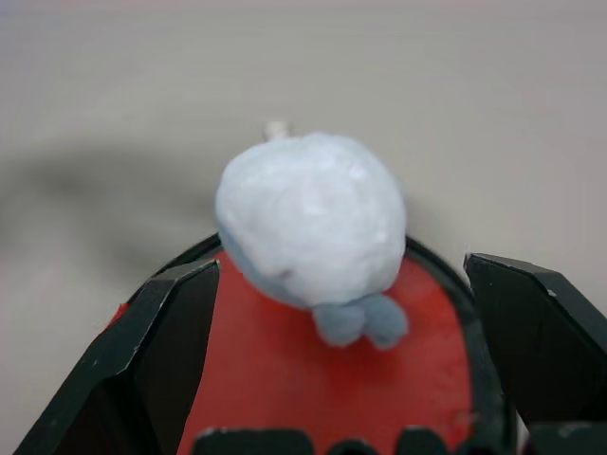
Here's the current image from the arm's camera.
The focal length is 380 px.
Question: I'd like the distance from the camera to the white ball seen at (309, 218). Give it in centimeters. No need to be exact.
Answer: Roughly 13 cm.

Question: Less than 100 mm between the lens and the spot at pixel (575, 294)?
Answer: Yes.

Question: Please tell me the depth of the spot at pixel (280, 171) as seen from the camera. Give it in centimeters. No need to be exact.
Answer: Roughly 14 cm.

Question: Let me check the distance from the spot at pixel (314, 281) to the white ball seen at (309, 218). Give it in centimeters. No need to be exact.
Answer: Roughly 2 cm.

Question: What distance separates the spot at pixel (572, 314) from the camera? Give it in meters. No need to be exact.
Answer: Roughly 0.07 m.

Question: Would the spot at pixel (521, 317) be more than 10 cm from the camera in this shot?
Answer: No.

